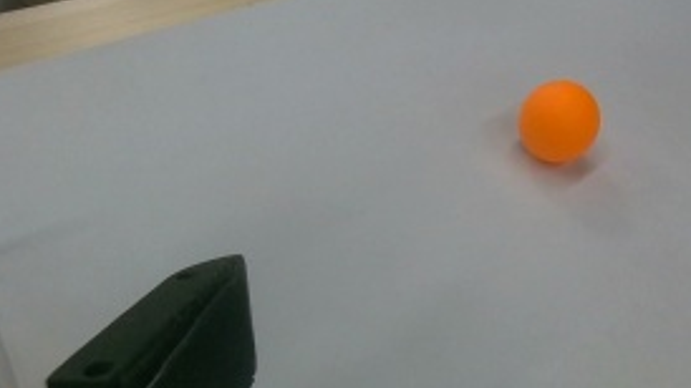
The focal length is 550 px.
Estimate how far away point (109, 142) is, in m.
0.258
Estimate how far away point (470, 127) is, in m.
0.296
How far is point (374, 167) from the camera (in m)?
0.268
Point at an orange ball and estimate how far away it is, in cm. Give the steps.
Position in the image: (561, 114)
Edges: (520, 122), (601, 122)
Span in pixels = 601 - 520 = 81 px
Physical span: about 3.8 cm
Distance = focal length * physical span / span in pixels = 550 * 3.8 / 81 = 25.8 cm
